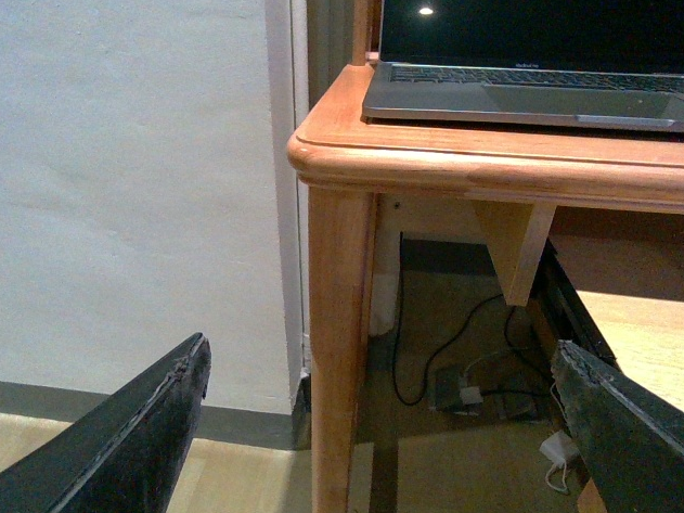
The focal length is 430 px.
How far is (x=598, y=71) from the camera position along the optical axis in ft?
1.485

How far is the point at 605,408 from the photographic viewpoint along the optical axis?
3.25 inches

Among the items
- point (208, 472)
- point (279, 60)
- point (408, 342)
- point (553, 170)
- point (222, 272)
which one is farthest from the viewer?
point (408, 342)

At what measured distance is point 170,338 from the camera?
0.790 metres

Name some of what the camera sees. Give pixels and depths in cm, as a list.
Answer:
- desk leg (336, 353): 34.8 cm

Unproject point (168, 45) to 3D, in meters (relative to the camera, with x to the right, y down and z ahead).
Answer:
(-0.208, -0.254, 0.518)

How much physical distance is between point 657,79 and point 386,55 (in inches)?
10.52

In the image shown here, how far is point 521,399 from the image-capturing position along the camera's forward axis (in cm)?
105.8

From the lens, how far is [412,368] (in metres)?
1.161

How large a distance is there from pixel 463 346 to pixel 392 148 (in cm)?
108.9

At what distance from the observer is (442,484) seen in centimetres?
87.2

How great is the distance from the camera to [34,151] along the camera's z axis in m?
0.615

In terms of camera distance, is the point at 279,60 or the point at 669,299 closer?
the point at 669,299

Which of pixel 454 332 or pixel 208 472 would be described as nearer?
pixel 208 472

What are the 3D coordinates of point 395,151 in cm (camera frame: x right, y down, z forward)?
(3.1, -6.0, 24.9)

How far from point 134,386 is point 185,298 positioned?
27.26 inches

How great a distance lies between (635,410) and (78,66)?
2.172ft

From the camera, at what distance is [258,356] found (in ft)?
2.579
